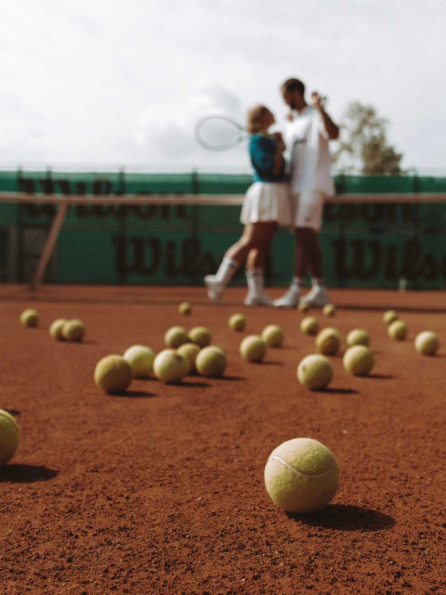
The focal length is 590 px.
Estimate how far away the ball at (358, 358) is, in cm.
129.3
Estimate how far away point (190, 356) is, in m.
1.264
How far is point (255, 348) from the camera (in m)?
1.474
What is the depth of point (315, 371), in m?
1.120
